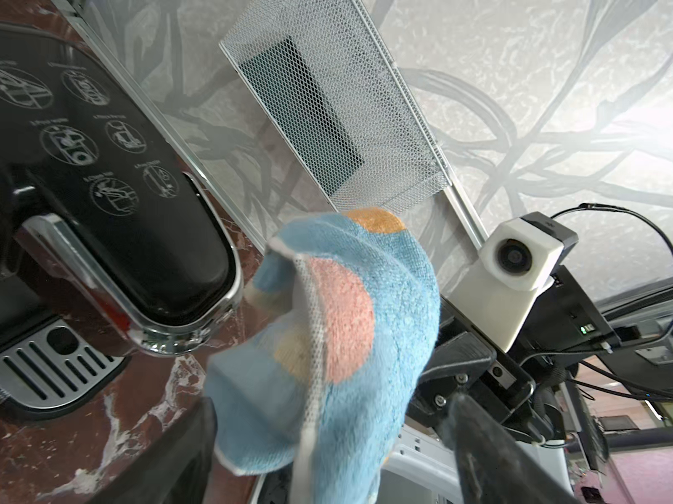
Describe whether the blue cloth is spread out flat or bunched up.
Bunched up and folded over

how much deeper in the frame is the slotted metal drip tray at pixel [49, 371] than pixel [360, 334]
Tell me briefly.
Looks like 6.2 in.

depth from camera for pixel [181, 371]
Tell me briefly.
It's roughly 14.6 in from the lens.

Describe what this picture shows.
A light blue cloth with pink and orange-yellow spots hangs in front of the camera, with a black coffee machine on a reddish-brown marbled surface to the left, a white mesh basket against patterned wallpaper, and robotic equipment with cables to the right.

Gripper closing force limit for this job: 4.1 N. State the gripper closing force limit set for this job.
4.1 N

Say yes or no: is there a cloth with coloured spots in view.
Yes

